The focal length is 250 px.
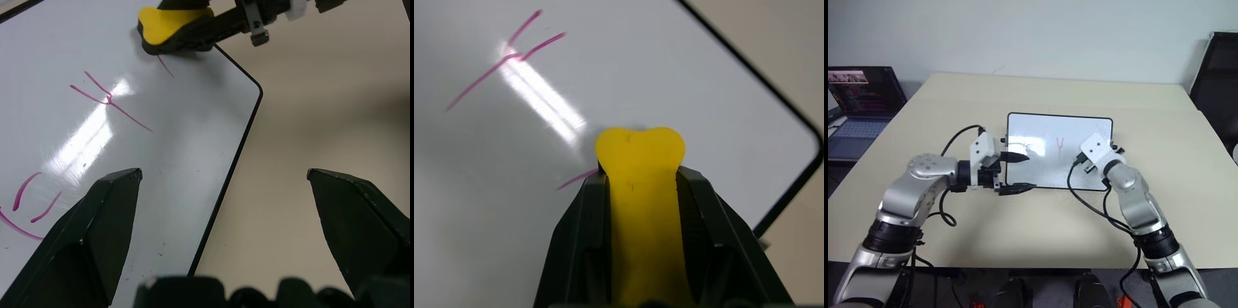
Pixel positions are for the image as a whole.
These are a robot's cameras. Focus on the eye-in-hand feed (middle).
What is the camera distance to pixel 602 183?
0.275ft

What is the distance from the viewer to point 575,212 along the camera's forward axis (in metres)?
0.073

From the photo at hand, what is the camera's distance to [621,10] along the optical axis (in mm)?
126

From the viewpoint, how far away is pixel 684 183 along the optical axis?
8.6cm

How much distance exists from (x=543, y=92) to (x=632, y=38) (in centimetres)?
5.1

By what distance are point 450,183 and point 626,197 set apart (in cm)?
7.8

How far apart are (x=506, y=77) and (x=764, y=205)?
132 millimetres

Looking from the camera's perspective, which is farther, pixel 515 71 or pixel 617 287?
pixel 515 71

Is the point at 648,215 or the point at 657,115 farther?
the point at 657,115

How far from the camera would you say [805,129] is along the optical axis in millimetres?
122

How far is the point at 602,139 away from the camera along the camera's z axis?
98 millimetres

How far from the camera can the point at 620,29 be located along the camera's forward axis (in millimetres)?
125

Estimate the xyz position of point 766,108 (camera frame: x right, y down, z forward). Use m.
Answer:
(0.074, -0.022, 0.122)

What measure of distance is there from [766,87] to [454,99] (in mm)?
149

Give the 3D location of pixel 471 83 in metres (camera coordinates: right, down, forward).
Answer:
(-0.067, -0.033, 0.115)

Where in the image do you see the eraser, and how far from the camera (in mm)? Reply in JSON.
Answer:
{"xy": [642, 192], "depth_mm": 90}

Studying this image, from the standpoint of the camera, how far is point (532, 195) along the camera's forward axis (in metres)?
0.111
